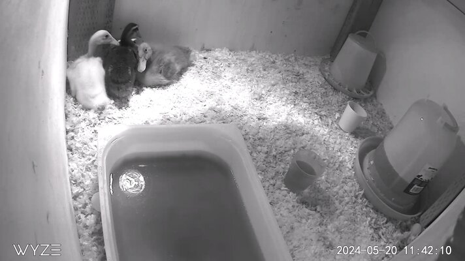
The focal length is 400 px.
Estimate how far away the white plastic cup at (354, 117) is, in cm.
186.5
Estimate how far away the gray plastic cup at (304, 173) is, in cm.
154.5
